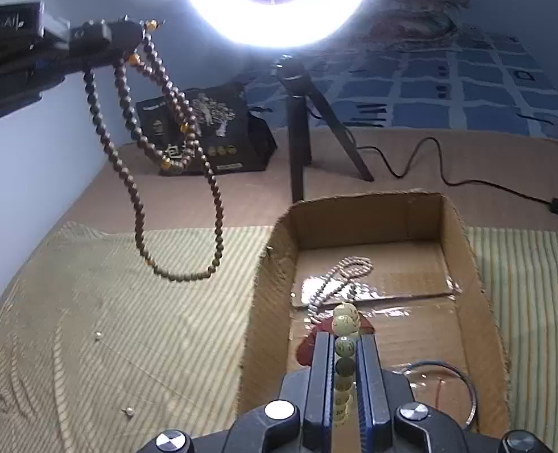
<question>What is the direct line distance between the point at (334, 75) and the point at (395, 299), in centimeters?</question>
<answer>76 centimeters</answer>
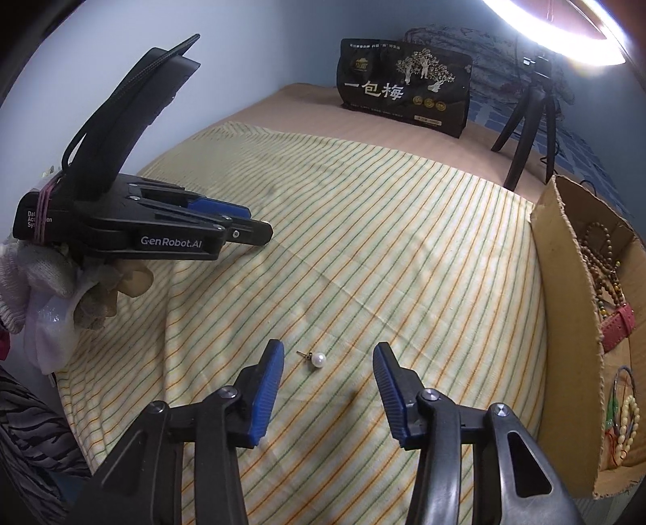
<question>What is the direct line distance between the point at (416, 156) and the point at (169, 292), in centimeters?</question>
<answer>31 centimeters</answer>
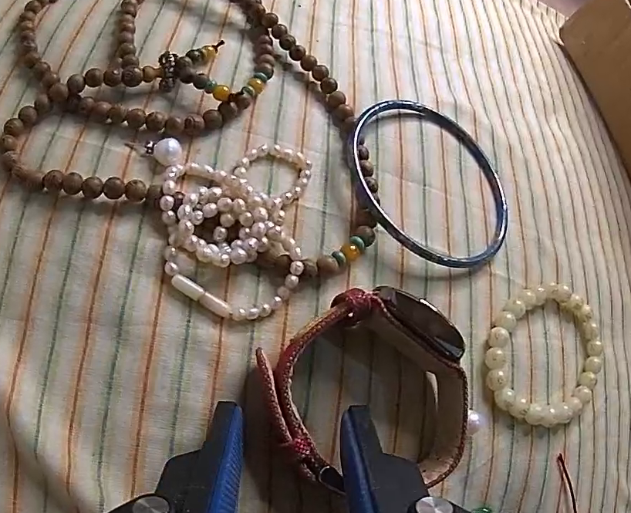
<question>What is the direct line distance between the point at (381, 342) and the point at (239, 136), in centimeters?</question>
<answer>8 centimeters</answer>
